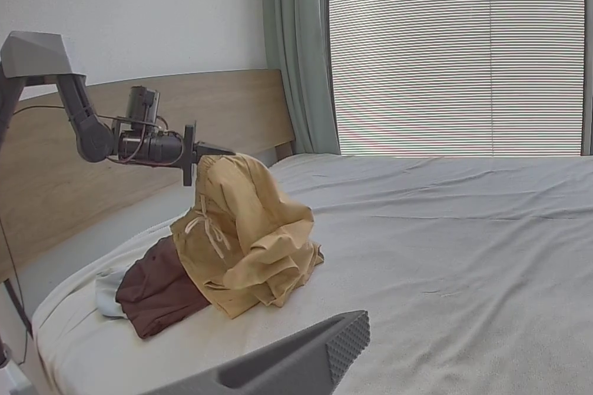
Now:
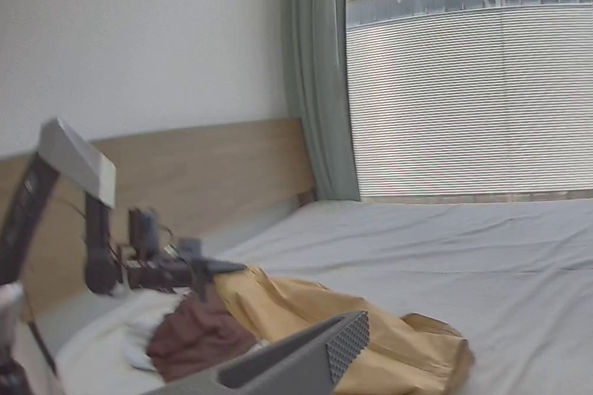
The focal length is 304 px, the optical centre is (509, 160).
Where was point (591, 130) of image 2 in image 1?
[575, 97]
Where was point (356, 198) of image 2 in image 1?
[335, 151]
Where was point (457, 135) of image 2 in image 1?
[440, 93]
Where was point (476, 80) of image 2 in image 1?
[461, 38]
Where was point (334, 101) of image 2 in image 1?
[316, 54]
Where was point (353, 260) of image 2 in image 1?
[329, 208]
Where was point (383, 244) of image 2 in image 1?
[360, 194]
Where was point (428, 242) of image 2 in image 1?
[406, 193]
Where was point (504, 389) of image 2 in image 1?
[476, 327]
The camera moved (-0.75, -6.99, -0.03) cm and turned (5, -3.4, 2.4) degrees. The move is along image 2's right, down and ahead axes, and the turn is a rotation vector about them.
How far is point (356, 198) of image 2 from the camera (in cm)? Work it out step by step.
Match in image 1: (335, 151)
Lens distortion: too large to triangulate
Depth ≈ 156.3 cm
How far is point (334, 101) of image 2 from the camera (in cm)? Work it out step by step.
Match in image 1: (316, 54)
Lens distortion: too large to triangulate
Depth ≈ 143.0 cm
